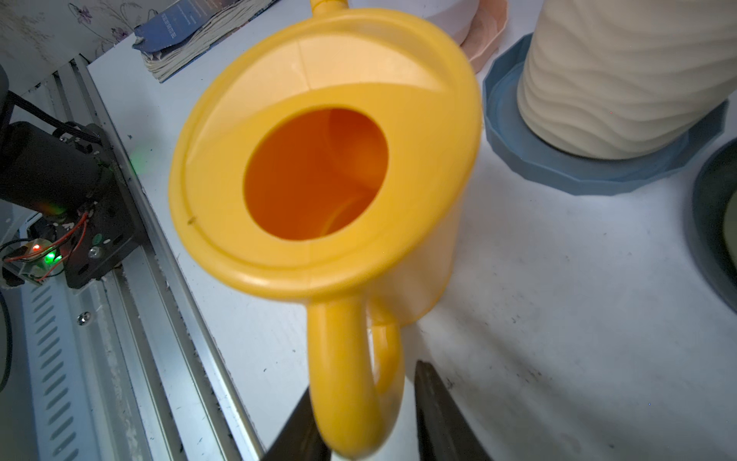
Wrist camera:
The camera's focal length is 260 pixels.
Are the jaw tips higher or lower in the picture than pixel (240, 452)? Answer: higher
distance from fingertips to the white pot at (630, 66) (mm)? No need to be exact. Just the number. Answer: 166
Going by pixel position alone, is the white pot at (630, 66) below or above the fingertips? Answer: above
